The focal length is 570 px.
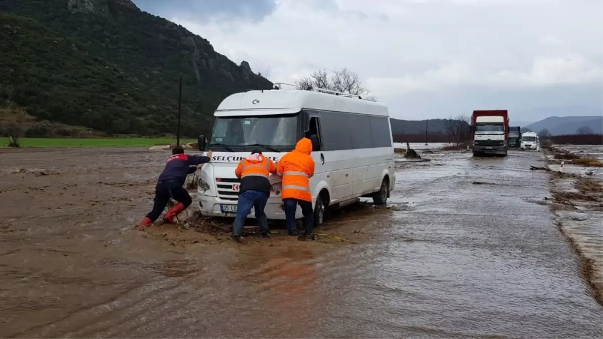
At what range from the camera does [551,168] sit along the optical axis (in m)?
30.8

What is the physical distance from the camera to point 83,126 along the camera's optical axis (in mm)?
65438

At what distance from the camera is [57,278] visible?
6.97 m

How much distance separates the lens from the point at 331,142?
11.4 meters

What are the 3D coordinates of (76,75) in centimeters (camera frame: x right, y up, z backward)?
(-2872, 1203, -7275)

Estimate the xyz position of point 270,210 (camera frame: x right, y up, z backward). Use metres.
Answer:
(-0.54, -0.72, -9.99)

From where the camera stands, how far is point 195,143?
2327 inches

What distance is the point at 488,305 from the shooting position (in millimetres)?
6207

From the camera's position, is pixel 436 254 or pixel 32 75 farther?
pixel 32 75

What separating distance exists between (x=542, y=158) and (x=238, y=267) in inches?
1598

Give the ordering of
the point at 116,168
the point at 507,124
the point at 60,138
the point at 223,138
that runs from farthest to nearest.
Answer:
the point at 60,138 → the point at 507,124 → the point at 116,168 → the point at 223,138

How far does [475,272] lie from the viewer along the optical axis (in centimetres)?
767

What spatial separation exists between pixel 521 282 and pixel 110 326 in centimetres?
496

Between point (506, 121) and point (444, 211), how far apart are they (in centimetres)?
3432

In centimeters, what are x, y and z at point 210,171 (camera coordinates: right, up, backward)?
(-164, -4, -1022)

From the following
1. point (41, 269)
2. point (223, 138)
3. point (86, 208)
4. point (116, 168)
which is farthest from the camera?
point (116, 168)

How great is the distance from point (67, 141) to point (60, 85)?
680 inches

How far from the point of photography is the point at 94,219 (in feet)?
39.6

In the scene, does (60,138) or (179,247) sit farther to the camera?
(60,138)

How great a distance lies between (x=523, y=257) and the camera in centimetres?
873

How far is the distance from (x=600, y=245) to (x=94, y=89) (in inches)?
2781

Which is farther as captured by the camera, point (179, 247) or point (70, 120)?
point (70, 120)

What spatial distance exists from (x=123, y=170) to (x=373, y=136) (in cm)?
1655
